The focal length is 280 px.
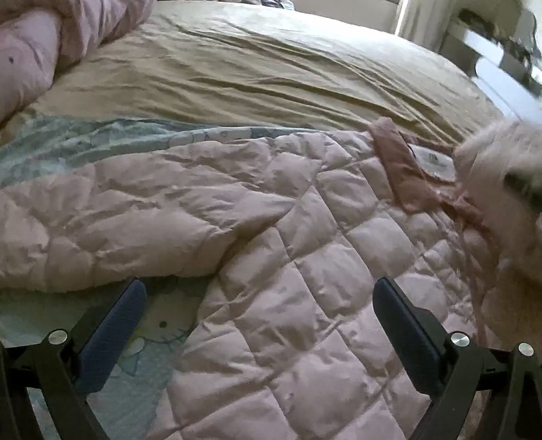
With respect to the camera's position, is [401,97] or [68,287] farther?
[401,97]

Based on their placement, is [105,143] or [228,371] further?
[105,143]

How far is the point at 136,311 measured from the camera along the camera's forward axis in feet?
0.320

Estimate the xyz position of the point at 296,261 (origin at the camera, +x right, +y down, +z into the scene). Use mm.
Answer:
(23, 37, 246)

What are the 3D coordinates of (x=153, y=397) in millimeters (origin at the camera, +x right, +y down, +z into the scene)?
(-91, 144, 173)

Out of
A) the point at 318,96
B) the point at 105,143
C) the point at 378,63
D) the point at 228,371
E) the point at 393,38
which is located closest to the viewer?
the point at 228,371

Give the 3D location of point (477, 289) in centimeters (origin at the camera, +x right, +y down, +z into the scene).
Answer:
(24.7, 8.6, 25.5)

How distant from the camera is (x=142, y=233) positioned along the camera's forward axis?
0.220 m

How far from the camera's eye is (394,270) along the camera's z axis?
0.260 m

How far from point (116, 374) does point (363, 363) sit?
7.89 inches

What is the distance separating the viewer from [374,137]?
0.366 m

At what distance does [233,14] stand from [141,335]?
120.3 cm

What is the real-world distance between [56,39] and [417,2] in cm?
252.9

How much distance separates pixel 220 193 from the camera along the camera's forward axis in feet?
0.867

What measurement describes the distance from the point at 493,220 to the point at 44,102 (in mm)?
828

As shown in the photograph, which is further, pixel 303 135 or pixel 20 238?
pixel 303 135

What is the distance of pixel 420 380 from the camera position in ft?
0.222

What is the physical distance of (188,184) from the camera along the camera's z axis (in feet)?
0.883

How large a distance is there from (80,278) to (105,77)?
494 mm

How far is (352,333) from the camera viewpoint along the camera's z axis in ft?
0.687

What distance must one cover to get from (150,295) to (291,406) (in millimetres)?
150

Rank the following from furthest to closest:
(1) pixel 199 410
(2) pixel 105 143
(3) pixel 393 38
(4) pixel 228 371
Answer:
(3) pixel 393 38, (2) pixel 105 143, (4) pixel 228 371, (1) pixel 199 410

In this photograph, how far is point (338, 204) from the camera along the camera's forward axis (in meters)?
0.298
